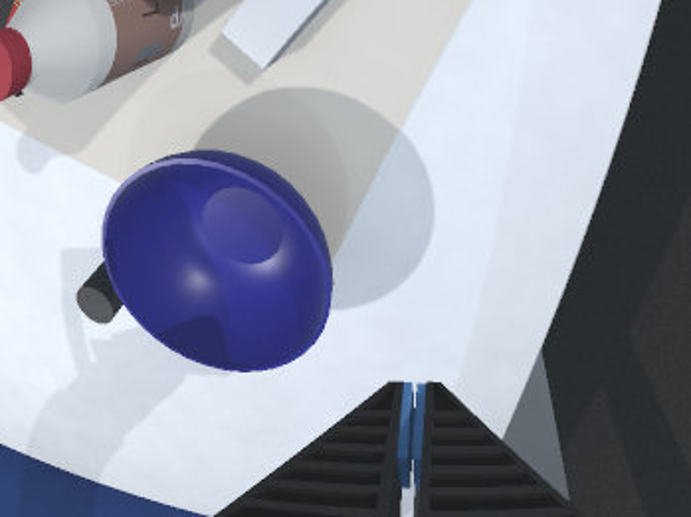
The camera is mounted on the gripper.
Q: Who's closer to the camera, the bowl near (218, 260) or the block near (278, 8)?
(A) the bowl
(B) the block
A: B
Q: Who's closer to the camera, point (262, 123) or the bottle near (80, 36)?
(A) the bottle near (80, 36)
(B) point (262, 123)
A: A
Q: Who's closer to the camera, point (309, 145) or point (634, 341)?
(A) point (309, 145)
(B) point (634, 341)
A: A
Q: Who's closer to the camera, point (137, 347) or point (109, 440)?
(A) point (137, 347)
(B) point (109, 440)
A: A
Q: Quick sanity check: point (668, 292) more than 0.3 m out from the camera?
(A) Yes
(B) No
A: A
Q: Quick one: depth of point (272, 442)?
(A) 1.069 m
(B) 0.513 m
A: B
